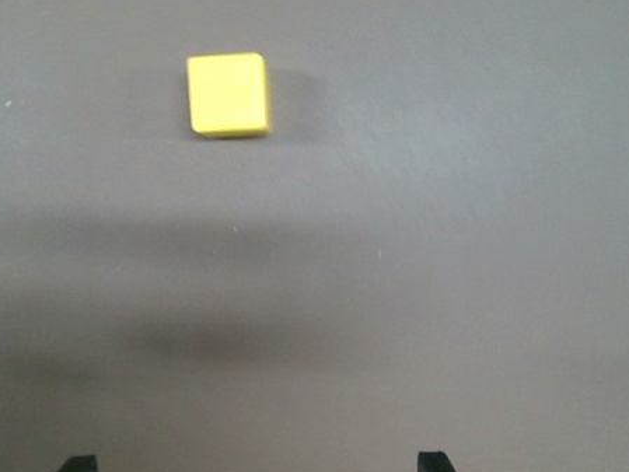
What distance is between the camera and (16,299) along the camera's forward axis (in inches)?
16.75

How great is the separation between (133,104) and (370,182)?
7.43 inches

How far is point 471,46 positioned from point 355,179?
0.416 feet

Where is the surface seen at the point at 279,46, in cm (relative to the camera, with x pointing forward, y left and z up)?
(40.7, 2.6, 13.9)

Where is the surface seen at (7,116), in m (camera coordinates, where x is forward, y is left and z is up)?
(0.413, 0.237, 0.092)

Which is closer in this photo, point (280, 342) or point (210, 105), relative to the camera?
point (210, 105)

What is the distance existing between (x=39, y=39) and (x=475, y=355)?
41.3 cm

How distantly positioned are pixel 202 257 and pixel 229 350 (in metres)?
0.078

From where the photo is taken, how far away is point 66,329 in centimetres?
42.7

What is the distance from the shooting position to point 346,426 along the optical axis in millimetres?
433

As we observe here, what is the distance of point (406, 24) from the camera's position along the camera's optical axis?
0.404m

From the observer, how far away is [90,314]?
42.6cm

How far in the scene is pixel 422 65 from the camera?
40.7 centimetres

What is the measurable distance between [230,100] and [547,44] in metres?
0.233

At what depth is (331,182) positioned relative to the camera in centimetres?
41.5

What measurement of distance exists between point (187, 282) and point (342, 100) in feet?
0.601

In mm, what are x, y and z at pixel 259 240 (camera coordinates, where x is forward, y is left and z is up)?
(420, 42, -4)

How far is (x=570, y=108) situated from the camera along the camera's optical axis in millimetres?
409

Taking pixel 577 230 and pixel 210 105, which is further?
pixel 577 230

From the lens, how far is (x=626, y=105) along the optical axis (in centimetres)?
40.8
